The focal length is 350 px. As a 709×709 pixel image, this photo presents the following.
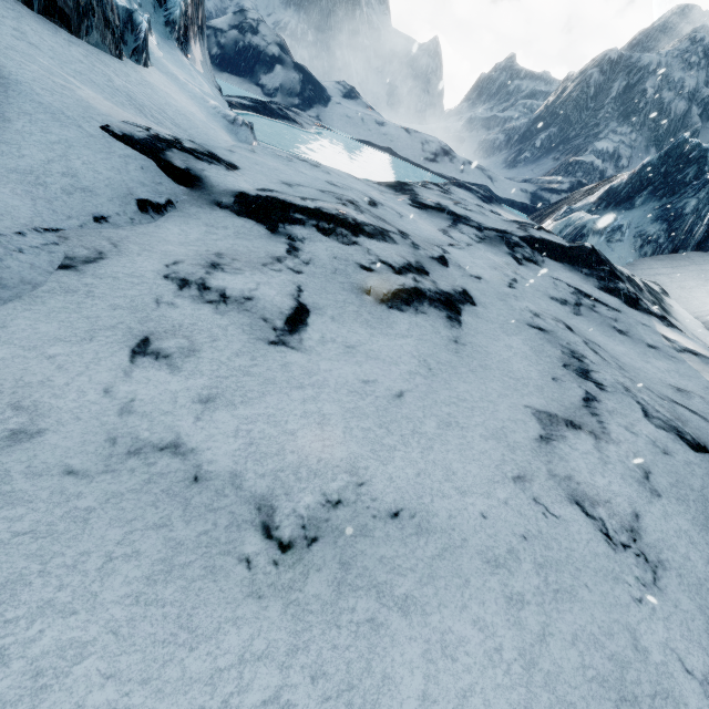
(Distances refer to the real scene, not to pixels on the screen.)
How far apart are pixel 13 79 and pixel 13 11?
304cm

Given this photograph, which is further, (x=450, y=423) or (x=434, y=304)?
(x=434, y=304)

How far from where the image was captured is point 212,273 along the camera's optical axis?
4.19m

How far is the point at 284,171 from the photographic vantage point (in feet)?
32.2

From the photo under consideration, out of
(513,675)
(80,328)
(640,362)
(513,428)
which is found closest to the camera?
(513,675)

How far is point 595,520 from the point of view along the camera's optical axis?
10.6 feet

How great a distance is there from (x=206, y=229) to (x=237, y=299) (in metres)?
1.98

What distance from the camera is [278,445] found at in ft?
9.01

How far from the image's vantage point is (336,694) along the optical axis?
1.78 m

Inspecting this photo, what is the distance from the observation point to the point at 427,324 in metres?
5.40

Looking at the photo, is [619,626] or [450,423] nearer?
[619,626]

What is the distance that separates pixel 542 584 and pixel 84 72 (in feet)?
34.1

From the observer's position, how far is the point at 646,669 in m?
2.36

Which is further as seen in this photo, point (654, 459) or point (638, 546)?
point (654, 459)

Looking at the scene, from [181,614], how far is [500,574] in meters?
2.11

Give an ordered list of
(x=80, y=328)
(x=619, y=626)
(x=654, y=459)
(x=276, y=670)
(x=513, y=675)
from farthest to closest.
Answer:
(x=654, y=459), (x=80, y=328), (x=619, y=626), (x=513, y=675), (x=276, y=670)

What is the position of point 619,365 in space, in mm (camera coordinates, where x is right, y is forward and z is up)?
(5239, 7000, -208)

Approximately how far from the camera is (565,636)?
2.38 m

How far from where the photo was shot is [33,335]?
9.10 feet

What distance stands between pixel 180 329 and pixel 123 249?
5.04ft

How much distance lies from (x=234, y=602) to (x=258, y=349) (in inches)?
83.5

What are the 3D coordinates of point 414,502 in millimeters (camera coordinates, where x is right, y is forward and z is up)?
(476, 2795, -1166)

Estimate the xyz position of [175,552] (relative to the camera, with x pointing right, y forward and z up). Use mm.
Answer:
(-1013, 2008, -1120)
